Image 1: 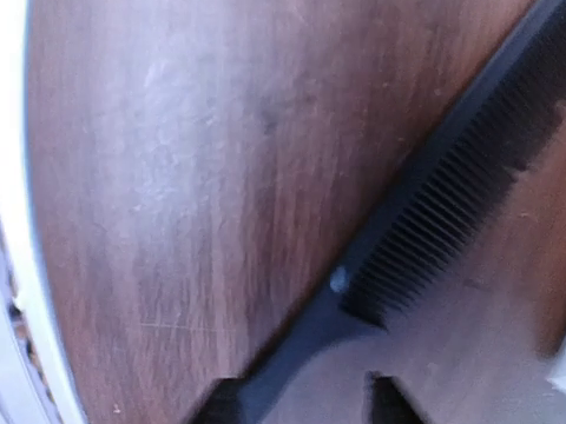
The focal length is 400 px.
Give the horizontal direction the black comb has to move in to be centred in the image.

Left

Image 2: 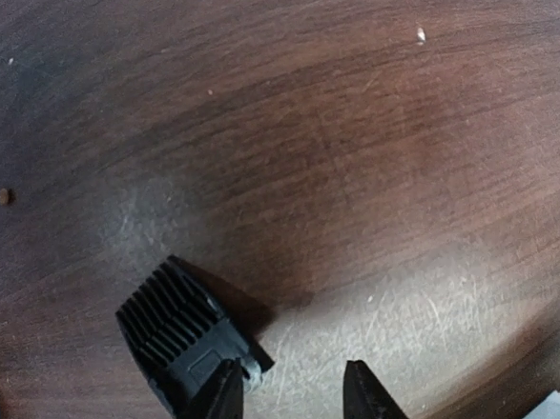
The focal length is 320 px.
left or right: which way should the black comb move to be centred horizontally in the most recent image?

Right

